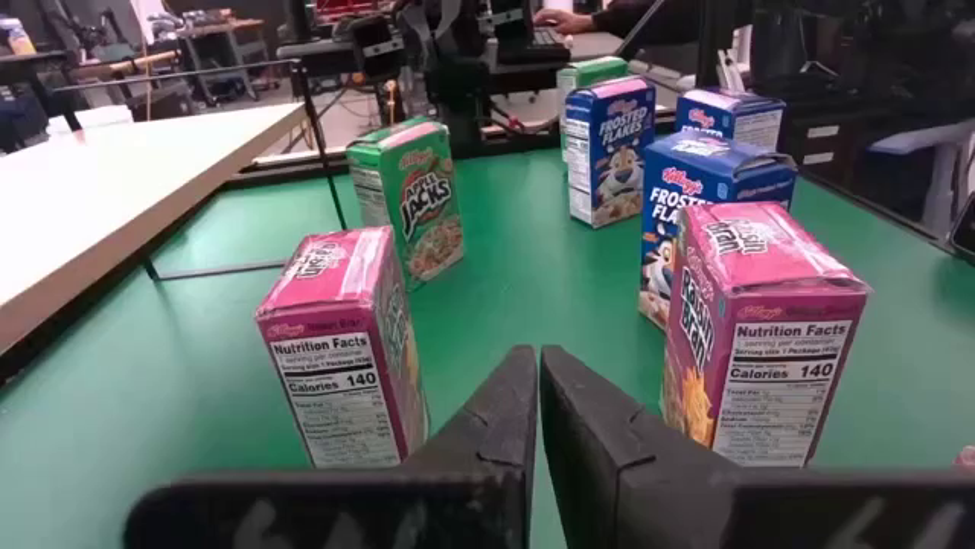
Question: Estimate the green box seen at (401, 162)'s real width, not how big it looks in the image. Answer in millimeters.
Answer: Best guess: 79 millimeters.

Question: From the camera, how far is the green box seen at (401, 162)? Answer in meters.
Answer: I'd say 0.373 meters.

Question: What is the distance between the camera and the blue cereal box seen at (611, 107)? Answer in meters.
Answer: Maybe 0.435 meters.

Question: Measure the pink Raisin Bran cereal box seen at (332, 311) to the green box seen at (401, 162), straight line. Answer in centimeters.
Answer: roughly 22.3 centimeters

